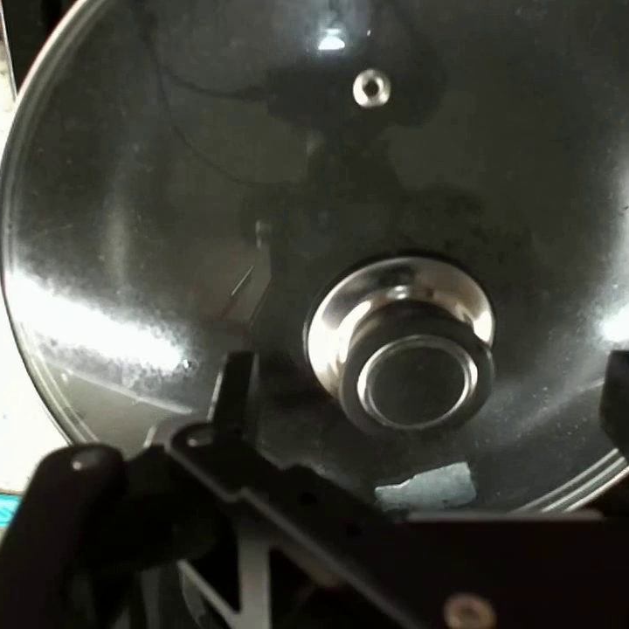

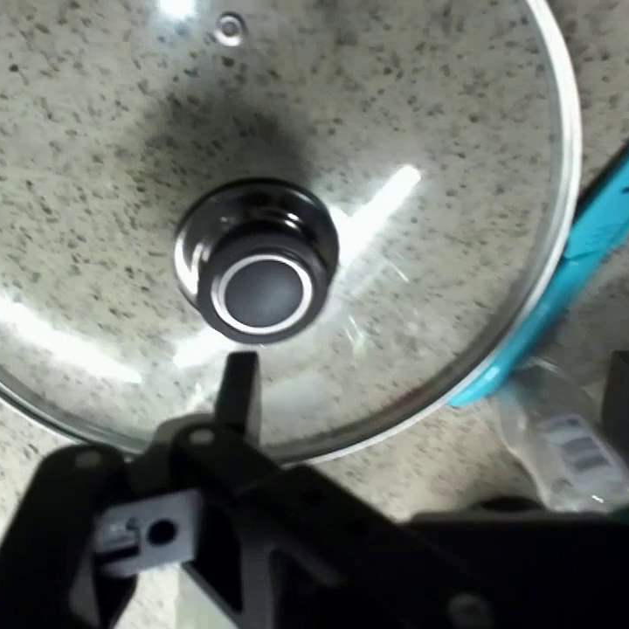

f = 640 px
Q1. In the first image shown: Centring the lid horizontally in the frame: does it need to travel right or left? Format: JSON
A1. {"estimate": "left"}

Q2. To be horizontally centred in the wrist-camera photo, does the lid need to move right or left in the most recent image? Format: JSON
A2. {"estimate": "right"}

